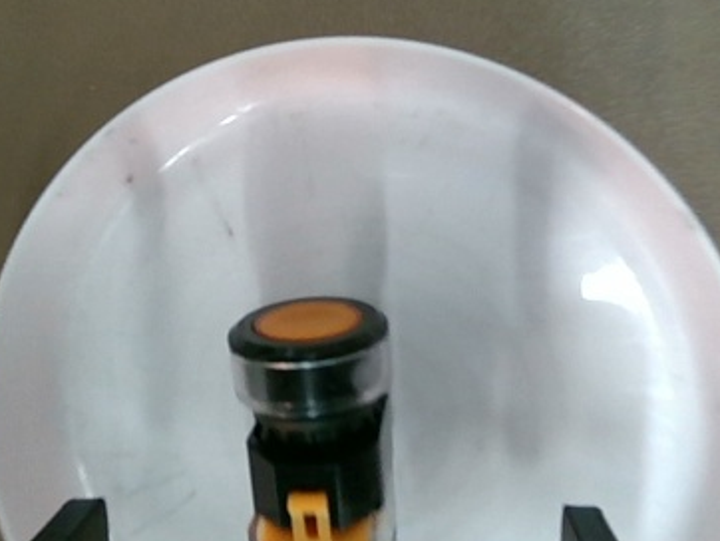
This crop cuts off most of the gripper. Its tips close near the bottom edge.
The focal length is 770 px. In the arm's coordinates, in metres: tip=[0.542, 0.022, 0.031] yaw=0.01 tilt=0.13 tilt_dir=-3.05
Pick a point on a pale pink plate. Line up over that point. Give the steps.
Pale pink plate: pixel (629, 359)
Going straight down, the gripper lands at: (341, 524)
Offset right in the image ≈ 0.064 m
Offset up in the image ≈ 0.029 m
Image right, in the arm's axes = (cos(yaw), sin(yaw)) = (cos(0.01), sin(0.01)) = (1.000, 0.010)
Image up, in the arm's axes = (-sin(yaw), cos(yaw)) = (-0.010, 1.000)
Move = offset right · image right + offset up · image up = 0.064 · (1.000, 0.010) + 0.029 · (-0.010, 1.000) = (0.064, 0.030) m
Target = tip + move = (0.542, 0.022) + (0.064, 0.030) = (0.606, 0.052) m
Distance to move = √(0.064² + 0.030²) = 0.071 m
Lined up before moving (within 0.02 m)? 0.071 ≥ 0.02, so no
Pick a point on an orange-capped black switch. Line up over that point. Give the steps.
Orange-capped black switch: pixel (313, 450)
Going straight down, the gripper lands at: (341, 524)
Offset right in the image ≈ -0.005 m
Offset up in the image ≈ 0.017 m
Image right, in the arm's axes = (cos(yaw), sin(yaw)) = (cos(0.01), sin(0.01)) = (1.000, 0.010)
Image up, in the arm's axes = (-sin(yaw), cos(yaw)) = (-0.010, 1.000)
Move = offset right · image right + offset up · image up = -0.005 · (1.000, 0.010) + 0.017 · (-0.010, 1.000) = (-0.005, 0.017) m
Target = tip + move = (0.542, 0.022) + (-0.005, 0.017) = (0.537, 0.039) m
Distance to move = √((-0.005)² + 0.017²) = 0.018 m
Lined up before moving (within 0.02 m)? 0.018 < 0.02, so yes
